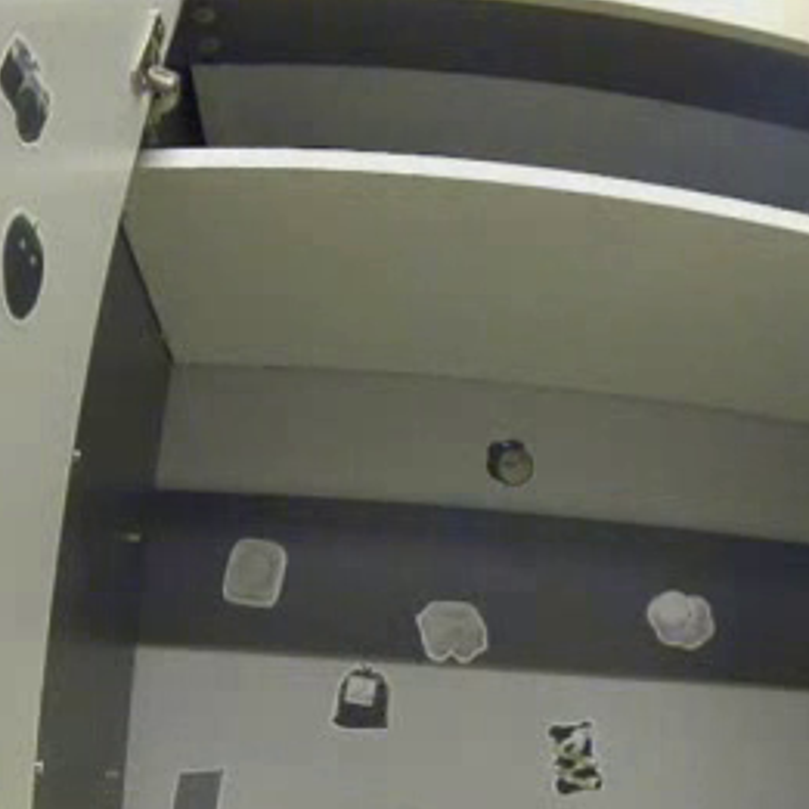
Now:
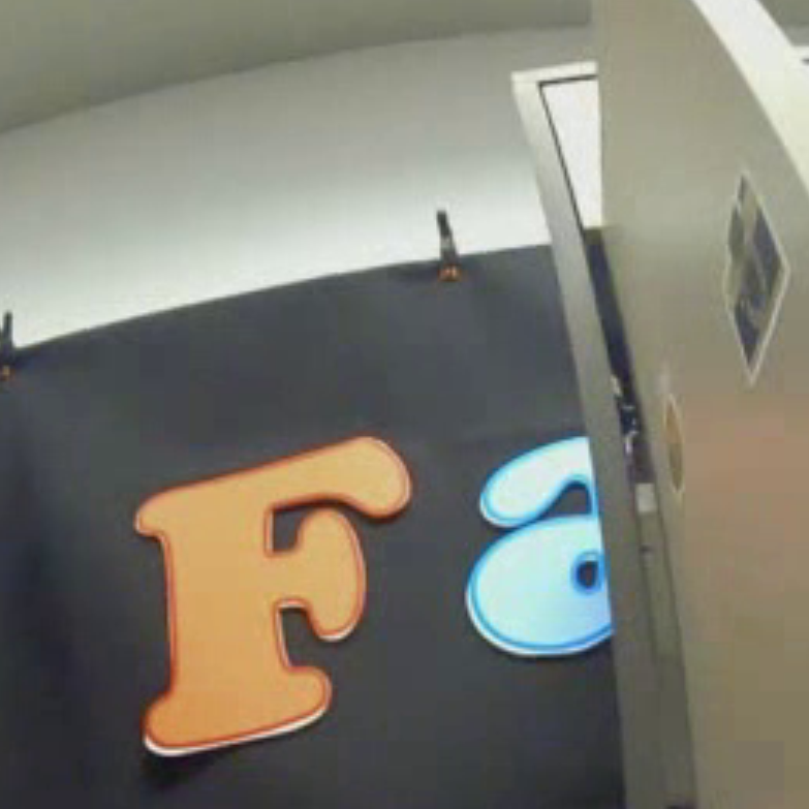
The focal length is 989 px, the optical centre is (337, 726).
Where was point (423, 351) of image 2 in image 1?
hidden
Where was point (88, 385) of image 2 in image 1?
out of view
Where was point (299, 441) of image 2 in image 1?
out of view
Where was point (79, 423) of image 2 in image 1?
out of view
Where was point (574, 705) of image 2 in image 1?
hidden
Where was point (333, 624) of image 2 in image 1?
out of view
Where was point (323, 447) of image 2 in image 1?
out of view
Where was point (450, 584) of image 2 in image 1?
hidden
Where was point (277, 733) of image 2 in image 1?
out of view
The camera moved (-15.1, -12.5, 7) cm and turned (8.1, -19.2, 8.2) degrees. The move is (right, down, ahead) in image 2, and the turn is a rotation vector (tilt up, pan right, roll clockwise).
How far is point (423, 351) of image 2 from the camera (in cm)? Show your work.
Same point in image 1: hidden, so can't triangulate
Estimated depth ~ 86.9 cm
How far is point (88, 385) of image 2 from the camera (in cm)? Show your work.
Same point in image 1: out of view, so can't triangulate
Estimated depth ~ 95.0 cm
